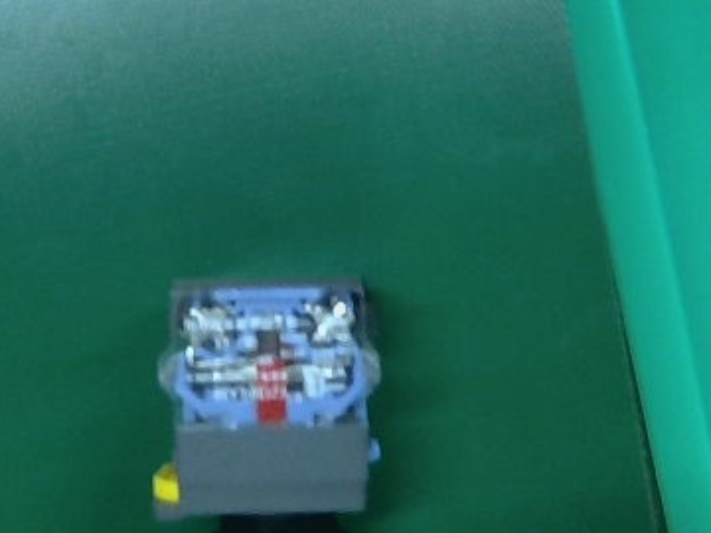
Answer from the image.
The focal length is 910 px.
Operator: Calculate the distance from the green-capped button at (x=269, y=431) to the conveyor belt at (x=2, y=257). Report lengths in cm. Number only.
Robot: 6.0
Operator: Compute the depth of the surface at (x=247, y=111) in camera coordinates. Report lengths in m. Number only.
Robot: 0.170
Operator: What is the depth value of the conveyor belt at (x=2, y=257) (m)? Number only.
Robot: 0.168
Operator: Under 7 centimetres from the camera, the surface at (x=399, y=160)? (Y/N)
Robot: N
